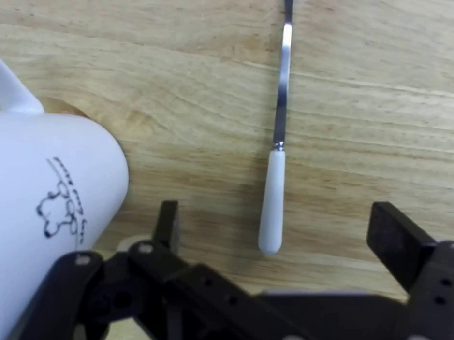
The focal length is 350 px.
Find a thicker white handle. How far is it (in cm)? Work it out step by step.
Position in the image: (271, 222)
Edge pixels: (269, 253), (275, 150)
Apparent span = √((275 - 269)² + (253 - 150)²) = 103 px
Real span ≈ 5.9 cm
Depth = focal length · real span / apparent span = 350 · 5.9 / 103 = 20.0 cm
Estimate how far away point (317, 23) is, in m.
0.18
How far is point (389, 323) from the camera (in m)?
0.09
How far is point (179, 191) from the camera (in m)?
0.21
